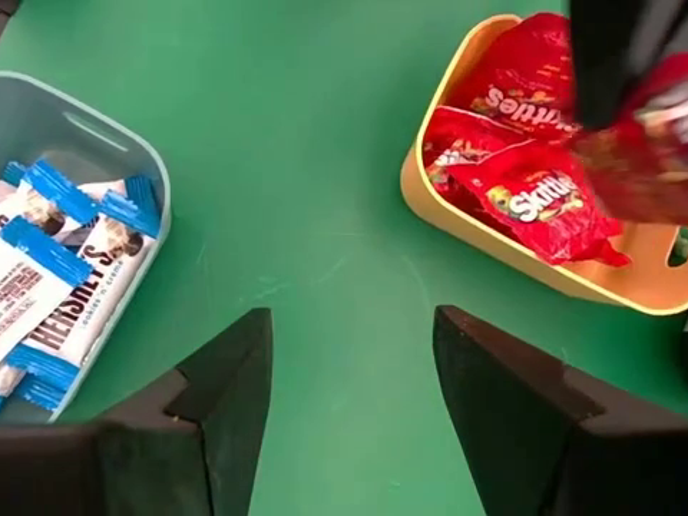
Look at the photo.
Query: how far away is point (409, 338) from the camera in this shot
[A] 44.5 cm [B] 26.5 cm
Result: B
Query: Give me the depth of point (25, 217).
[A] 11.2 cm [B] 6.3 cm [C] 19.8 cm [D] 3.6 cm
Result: C
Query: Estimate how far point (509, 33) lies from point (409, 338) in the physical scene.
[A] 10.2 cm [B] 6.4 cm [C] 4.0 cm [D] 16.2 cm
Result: D
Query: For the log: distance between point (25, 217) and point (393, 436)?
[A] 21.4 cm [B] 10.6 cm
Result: A
